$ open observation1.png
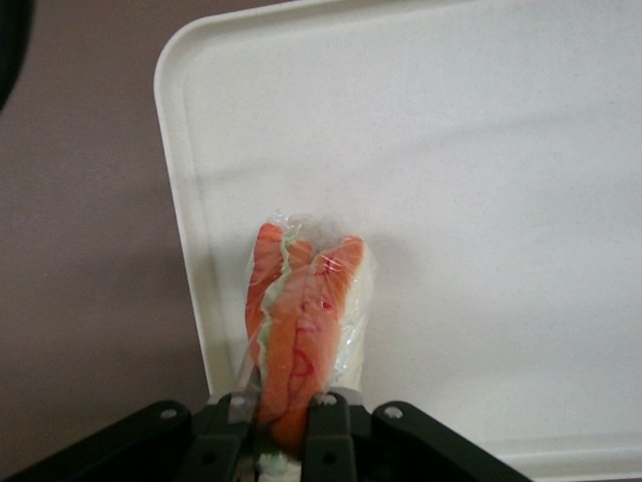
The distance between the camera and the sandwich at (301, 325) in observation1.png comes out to 14.0 cm.
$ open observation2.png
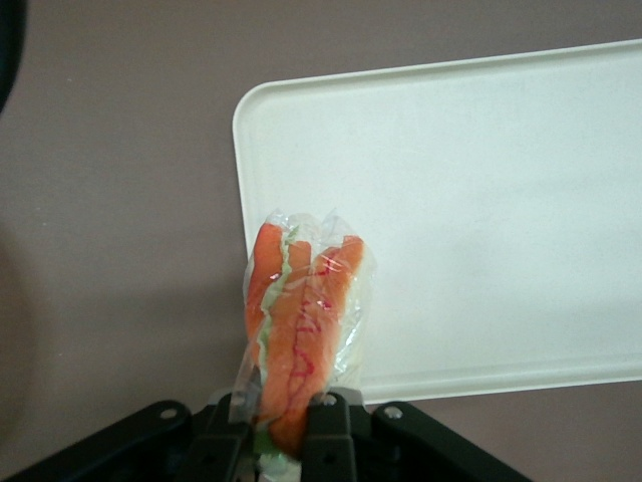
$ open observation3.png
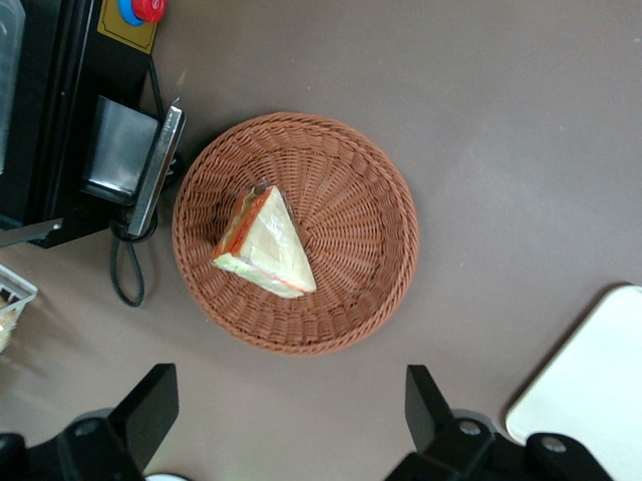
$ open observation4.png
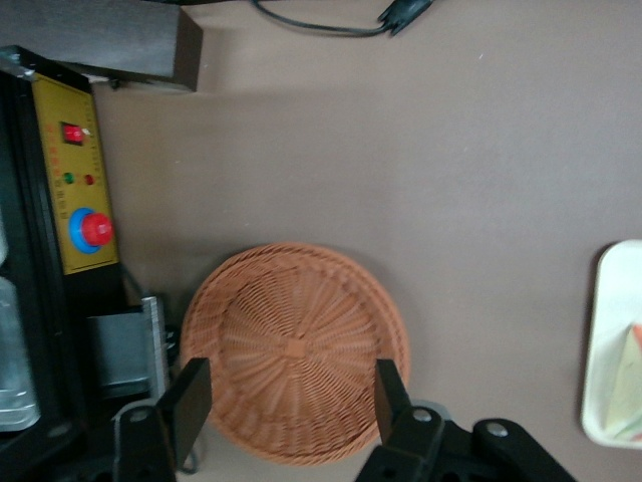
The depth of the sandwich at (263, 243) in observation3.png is 41.3 cm.
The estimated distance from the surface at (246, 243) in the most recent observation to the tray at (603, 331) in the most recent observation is 47.9 cm.
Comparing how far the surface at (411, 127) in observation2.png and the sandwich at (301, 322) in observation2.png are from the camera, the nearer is the sandwich at (301, 322) in observation2.png.
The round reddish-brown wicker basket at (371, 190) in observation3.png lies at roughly 47.4 cm from the camera.
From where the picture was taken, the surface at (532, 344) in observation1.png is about 21.3 cm away.
